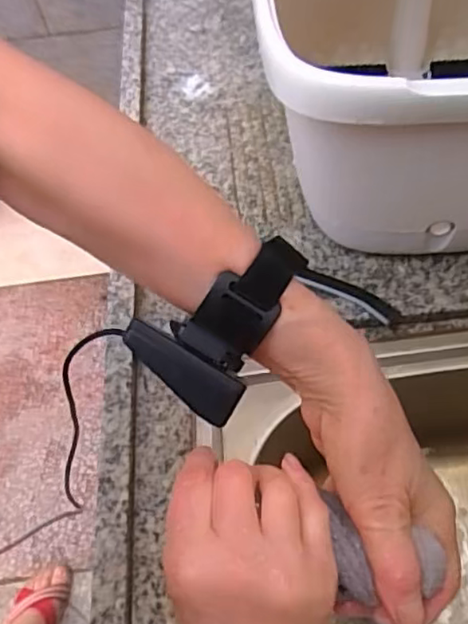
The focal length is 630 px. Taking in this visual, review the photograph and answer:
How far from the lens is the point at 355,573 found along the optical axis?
320 mm

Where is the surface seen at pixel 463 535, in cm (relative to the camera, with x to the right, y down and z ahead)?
(24.1, 23.3, 63.9)

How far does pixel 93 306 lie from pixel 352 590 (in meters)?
1.406

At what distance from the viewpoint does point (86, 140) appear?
0.926 feet

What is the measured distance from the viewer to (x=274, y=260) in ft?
1.020

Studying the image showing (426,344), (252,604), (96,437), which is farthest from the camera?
(96,437)

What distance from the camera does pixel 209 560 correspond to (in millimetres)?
283

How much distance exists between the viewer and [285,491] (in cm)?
30.9

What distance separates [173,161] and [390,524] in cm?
20.8

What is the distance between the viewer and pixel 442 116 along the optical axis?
0.438 metres

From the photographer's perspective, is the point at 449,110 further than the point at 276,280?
Yes

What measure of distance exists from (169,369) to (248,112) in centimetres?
54.0

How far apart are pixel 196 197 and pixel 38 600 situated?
1130 millimetres

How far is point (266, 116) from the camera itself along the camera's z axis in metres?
0.780

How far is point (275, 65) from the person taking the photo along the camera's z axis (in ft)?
1.507

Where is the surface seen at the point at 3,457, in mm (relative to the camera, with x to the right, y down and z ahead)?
(-497, 317, 1431)

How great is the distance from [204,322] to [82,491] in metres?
1.160

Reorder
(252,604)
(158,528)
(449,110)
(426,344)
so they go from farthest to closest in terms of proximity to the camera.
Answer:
(426,344)
(158,528)
(449,110)
(252,604)

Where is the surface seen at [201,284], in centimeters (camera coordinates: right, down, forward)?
(-1.5, -1.3, 30.0)

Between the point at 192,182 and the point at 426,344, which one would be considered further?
the point at 426,344

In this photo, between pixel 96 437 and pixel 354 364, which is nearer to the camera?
pixel 354 364

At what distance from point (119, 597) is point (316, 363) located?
0.272 metres

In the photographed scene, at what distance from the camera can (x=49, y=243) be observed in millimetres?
1844
